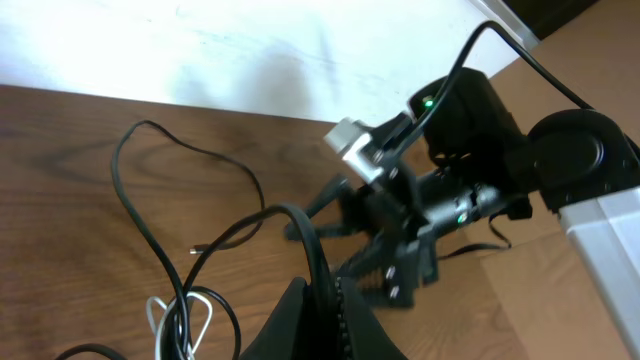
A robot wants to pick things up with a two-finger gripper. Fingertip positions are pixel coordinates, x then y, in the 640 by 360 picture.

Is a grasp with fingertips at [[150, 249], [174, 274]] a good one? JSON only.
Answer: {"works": false, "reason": "finger_hits_object"}

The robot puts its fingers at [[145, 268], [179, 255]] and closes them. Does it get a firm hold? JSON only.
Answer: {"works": true}

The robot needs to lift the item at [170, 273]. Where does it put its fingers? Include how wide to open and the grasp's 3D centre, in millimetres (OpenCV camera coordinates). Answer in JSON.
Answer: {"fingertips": [[145, 263], [175, 253]], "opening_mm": 34, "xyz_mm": [-191, 92, 382]}

